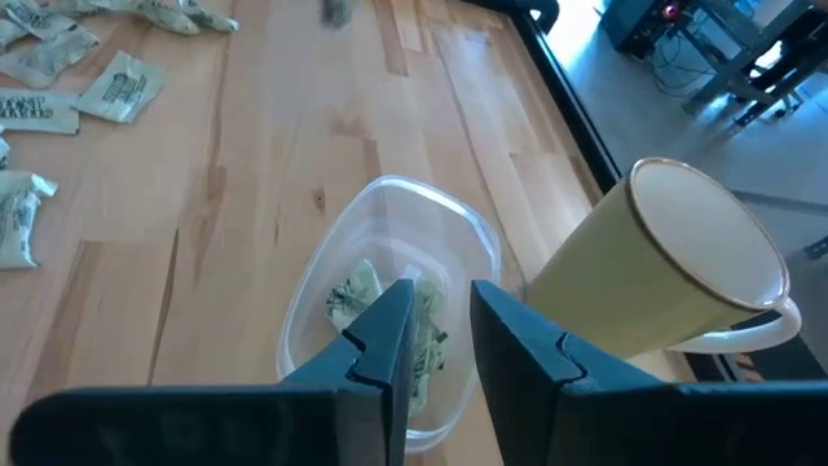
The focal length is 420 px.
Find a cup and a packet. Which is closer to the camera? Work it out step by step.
Cup: pixel (665, 271), depth ≈ 19.5 cm
Packet: pixel (124, 88), depth ≈ 28.4 cm
Comparison: 19.5 < 28.4
Answer: cup
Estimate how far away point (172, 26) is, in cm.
33.6
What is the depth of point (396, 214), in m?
0.288
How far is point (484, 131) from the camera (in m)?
0.403
